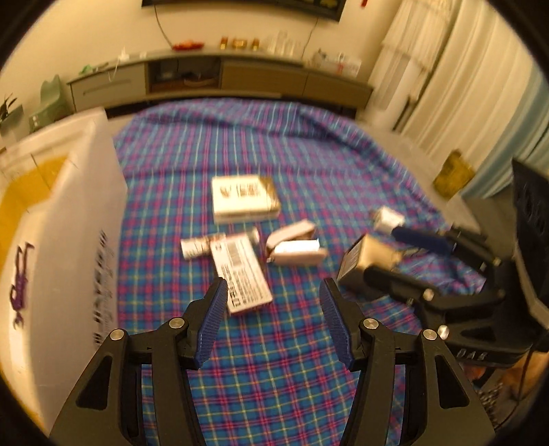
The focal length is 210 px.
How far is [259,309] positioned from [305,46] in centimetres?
182.8

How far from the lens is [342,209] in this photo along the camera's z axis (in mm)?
279

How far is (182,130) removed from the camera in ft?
1.06

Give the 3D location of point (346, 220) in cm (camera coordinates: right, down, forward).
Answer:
(10.0, -0.9, 26.9)

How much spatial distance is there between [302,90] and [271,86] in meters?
0.23

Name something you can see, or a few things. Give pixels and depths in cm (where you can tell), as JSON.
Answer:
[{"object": "container", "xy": [85, 220]}, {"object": "flat printed carton", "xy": [241, 274], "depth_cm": 17.4}]

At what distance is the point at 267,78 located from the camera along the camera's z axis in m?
1.10

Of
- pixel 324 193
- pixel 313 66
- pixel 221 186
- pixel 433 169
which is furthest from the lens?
pixel 313 66

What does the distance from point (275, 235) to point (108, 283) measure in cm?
16.7

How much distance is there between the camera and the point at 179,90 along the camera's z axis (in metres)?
1.05

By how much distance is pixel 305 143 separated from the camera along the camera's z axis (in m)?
0.36

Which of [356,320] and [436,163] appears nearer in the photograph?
[356,320]

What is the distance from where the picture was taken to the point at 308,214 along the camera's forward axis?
258 mm

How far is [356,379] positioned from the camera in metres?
0.15

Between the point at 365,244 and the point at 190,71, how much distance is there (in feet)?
5.24

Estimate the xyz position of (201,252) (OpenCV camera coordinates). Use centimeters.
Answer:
(-6.7, 2.4, 19.6)

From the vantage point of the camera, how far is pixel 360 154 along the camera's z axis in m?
0.36

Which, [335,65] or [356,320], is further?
[335,65]
